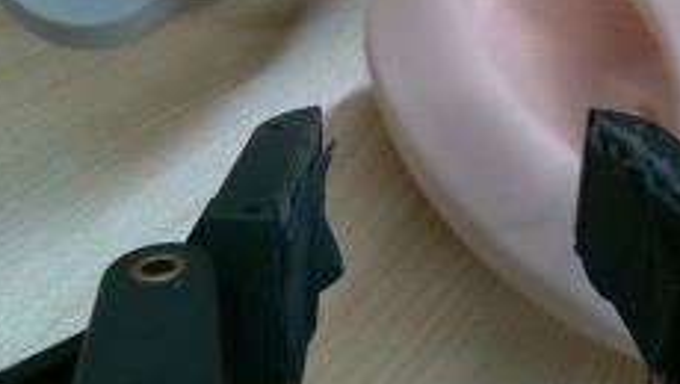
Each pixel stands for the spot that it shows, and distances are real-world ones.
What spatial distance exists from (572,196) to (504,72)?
3.6cm

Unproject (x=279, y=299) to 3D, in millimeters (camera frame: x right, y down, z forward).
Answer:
(-7, 13, 80)

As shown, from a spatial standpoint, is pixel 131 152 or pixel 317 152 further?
pixel 131 152

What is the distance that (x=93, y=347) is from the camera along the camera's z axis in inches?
2.52

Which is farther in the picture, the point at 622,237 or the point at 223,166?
the point at 223,166

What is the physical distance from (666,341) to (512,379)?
111mm

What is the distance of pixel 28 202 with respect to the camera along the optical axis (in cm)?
16.7

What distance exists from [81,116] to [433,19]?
0.320 ft

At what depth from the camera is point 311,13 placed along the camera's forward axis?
206mm

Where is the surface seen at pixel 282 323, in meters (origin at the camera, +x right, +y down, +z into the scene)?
(-0.007, 0.016, 0.081)

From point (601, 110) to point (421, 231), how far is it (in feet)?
0.314

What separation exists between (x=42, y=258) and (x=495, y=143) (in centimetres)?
11.3

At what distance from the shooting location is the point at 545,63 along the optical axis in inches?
6.41

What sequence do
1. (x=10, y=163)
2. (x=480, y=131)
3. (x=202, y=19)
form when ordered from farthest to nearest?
1. (x=202, y=19)
2. (x=10, y=163)
3. (x=480, y=131)

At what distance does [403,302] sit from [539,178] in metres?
0.058

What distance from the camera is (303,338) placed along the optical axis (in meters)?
0.090

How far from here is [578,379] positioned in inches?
7.36

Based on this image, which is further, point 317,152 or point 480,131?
point 480,131

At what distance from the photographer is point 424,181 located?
15.9 cm

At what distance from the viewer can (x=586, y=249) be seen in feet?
0.335

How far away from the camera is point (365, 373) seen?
0.173 metres

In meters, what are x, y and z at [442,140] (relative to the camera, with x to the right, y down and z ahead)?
(0.025, -0.013, 0.153)

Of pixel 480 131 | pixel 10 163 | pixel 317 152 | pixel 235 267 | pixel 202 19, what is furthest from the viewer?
pixel 202 19
